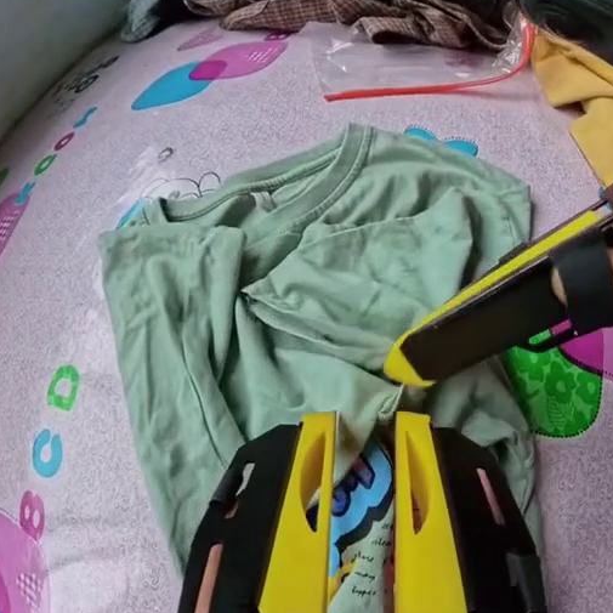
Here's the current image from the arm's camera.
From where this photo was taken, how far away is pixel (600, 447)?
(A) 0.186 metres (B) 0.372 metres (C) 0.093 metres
(A) 0.186 metres
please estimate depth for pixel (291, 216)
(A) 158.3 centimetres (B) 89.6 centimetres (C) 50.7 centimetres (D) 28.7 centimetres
(D) 28.7 centimetres
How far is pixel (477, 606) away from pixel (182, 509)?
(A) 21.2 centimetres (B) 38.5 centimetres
(A) 21.2 centimetres
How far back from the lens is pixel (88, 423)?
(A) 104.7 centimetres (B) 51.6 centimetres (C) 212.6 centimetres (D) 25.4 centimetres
(D) 25.4 centimetres
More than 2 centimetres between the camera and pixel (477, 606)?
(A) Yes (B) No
(A) Yes
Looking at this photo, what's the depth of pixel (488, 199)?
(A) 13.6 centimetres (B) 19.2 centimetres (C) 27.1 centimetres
(C) 27.1 centimetres
